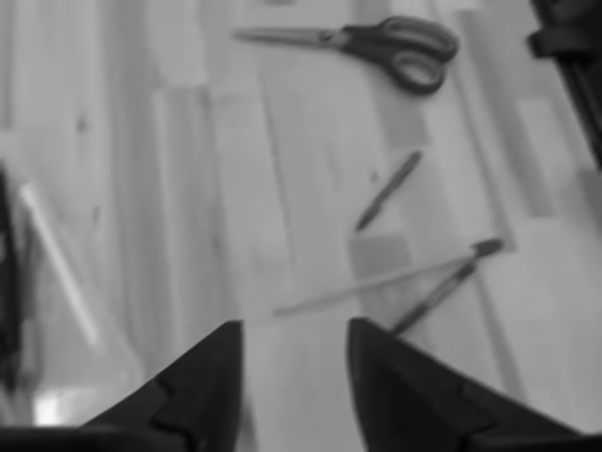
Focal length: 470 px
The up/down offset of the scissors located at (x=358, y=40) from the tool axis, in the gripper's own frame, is 3.9 inches up.
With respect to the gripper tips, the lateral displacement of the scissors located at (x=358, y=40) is 3.0 inches to the right.
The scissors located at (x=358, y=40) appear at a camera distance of 15.6 inches.
